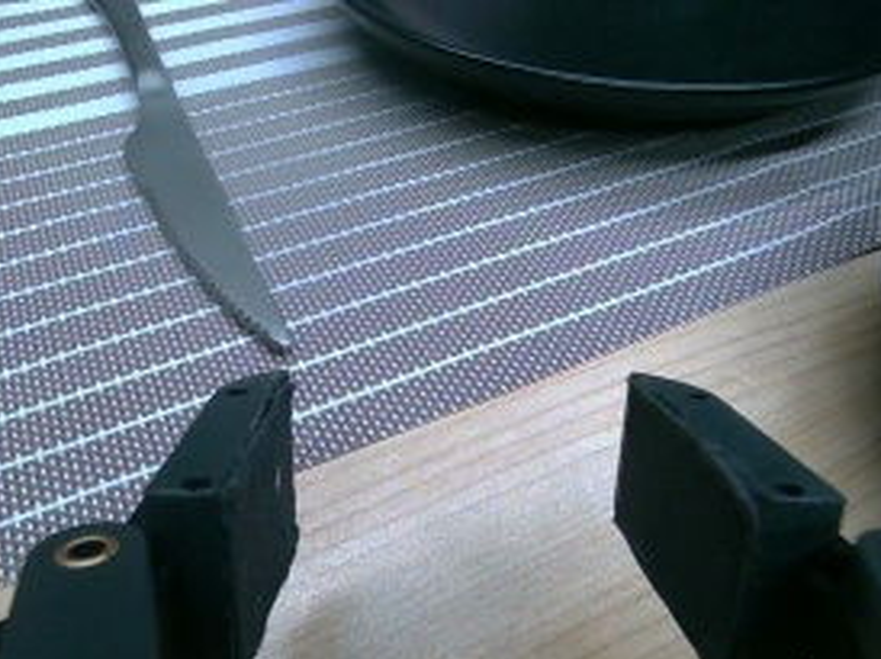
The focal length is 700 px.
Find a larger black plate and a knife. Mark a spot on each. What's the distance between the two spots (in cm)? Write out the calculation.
Larger black plate: at (647, 59), depth: about 22.3 cm
Knife: at (165, 152), depth: about 20.0 cm
Gap in the image plane: about 15.2 cm
Depth gap = 22.3 - 20.0 = 2.3 cm
Straight-line distance = sqrt(gap in the image plane^2 + depth gap^2) = sqrt(15.2^2 + 2.3^2) = 15.4 cm
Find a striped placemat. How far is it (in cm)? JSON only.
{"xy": [487, 242], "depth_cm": 17.8}
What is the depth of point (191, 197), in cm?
18.7
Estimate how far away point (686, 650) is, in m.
0.11
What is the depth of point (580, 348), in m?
0.15
